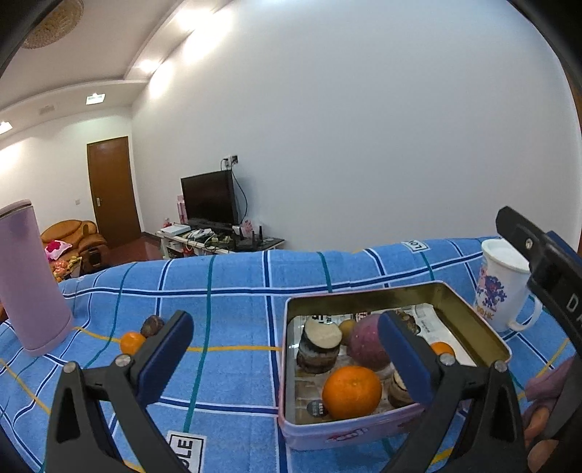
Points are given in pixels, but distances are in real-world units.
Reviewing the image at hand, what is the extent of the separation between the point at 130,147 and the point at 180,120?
2.194 metres

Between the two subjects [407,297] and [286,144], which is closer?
[407,297]

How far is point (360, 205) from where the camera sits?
1207mm

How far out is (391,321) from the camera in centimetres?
9.3

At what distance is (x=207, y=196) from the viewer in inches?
71.11

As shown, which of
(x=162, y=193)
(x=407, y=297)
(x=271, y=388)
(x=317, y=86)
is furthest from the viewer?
(x=162, y=193)

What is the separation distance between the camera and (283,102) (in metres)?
1.260

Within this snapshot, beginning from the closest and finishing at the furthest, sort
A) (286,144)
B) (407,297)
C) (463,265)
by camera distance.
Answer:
(407,297)
(463,265)
(286,144)

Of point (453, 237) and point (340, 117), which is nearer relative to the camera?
point (453, 237)

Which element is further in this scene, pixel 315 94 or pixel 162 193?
pixel 162 193

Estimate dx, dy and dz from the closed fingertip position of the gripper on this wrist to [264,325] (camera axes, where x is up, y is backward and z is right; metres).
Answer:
(-0.058, -0.127, -0.024)

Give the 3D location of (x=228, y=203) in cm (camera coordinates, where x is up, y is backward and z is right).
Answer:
(35.3, -167.5, -43.6)

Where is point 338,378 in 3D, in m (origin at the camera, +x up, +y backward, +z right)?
(-0.097, -0.144, 0.041)

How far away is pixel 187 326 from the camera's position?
0.319 feet

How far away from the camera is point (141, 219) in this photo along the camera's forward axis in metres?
3.652

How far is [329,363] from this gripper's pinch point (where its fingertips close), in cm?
9.6

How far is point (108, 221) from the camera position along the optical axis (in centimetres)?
312.5

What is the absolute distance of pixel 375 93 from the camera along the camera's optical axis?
2.994 ft

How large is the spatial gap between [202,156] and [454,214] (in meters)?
2.079

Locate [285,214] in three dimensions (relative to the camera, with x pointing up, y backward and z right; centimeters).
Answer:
(24.6, -154.7, 0.8)

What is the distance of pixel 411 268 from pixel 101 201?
449.6cm

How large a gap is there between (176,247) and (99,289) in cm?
196.2

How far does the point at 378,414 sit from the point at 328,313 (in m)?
0.153

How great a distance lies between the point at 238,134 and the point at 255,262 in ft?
5.274

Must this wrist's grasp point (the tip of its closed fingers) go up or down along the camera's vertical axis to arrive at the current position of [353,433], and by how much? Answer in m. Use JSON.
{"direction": "down", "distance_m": 0.085}

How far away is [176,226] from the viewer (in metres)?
2.181

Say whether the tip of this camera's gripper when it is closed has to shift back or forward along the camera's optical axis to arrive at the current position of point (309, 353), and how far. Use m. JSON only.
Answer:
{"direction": "forward", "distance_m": 0.050}
